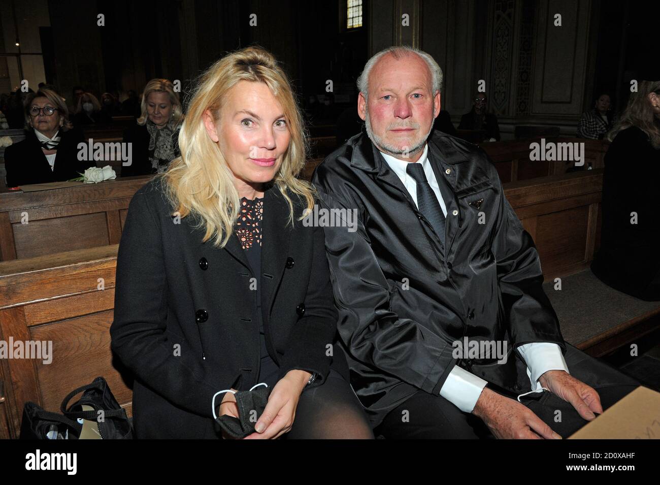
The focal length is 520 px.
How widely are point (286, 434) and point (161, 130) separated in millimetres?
3864

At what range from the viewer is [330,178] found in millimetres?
1900

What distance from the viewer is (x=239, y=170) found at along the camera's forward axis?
1613 mm

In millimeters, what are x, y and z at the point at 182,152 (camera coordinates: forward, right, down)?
(1682, -480, -294)

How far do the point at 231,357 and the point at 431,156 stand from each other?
3.52 ft

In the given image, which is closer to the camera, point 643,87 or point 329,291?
point 329,291

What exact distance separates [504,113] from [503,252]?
28.3 ft

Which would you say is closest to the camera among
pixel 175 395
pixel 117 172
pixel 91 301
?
pixel 175 395

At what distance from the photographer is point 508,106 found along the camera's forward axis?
31.9 ft

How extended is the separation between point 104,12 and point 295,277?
1958 centimetres

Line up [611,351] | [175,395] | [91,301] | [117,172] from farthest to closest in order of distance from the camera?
[117,172] > [611,351] > [91,301] > [175,395]

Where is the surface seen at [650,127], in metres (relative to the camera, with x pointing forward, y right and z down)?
(2.95, 1.83, -0.66)

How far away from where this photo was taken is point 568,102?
8.91m

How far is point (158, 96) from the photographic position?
474 centimetres

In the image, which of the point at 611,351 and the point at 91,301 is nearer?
the point at 91,301

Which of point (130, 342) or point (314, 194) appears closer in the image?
point (130, 342)

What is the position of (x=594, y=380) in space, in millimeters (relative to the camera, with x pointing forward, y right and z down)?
(1694, 869, 453)

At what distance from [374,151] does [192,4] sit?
42.6 ft

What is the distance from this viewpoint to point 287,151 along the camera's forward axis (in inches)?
71.2

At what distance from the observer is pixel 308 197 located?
5.85 feet

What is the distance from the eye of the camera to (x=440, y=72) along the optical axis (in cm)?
204

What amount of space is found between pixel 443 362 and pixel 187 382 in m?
0.79

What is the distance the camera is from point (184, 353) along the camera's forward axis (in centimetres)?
158
